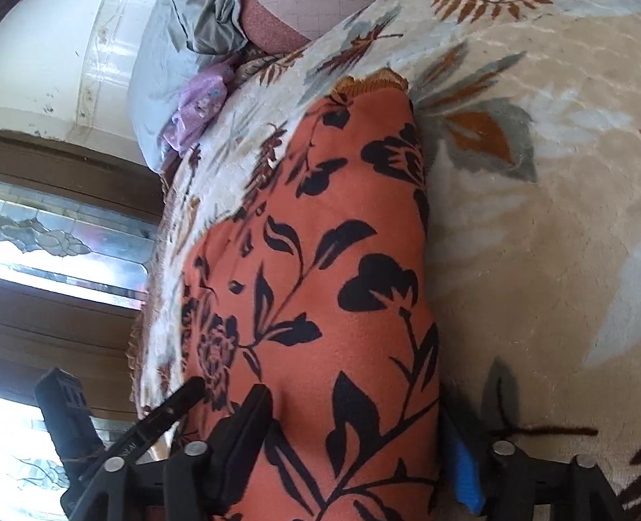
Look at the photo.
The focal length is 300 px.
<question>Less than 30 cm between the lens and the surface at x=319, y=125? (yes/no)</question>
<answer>yes</answer>
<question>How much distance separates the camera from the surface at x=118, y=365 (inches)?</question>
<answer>about 33.7 in</answer>
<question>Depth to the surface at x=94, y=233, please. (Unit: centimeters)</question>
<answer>about 91.0 cm</answer>
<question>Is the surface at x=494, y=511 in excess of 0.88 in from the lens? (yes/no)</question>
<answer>yes</answer>
